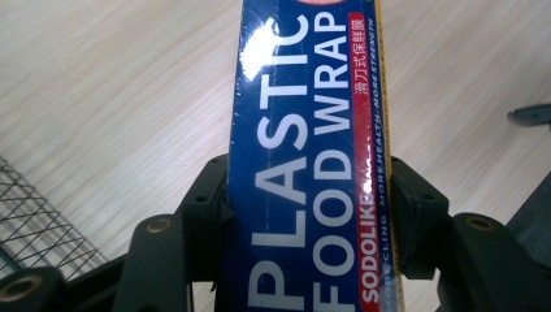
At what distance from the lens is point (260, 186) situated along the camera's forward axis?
0.083 m

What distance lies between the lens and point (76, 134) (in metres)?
0.251

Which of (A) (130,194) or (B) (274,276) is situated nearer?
(B) (274,276)

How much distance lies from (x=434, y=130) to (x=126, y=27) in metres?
0.326

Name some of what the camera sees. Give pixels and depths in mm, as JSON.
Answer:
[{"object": "box", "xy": [312, 161], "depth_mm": 83}]

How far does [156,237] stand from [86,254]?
24.0 cm

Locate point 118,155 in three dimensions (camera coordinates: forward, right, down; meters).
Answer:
(0.255, -0.143, -0.001)

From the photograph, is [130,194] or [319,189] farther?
[130,194]

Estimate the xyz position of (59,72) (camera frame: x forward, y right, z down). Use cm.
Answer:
(25.2, -19.5, -7.6)

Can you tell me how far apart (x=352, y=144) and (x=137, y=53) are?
25.3 centimetres

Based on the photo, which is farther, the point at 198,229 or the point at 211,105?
the point at 211,105

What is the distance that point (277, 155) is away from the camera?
0.279 feet

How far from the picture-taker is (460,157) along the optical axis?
0.993ft

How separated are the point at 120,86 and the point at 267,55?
0.217 metres

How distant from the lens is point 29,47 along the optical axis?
0.819 ft

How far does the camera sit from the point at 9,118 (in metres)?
0.244

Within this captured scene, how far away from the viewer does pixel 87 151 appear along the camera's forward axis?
251 mm

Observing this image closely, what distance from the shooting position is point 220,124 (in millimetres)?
269
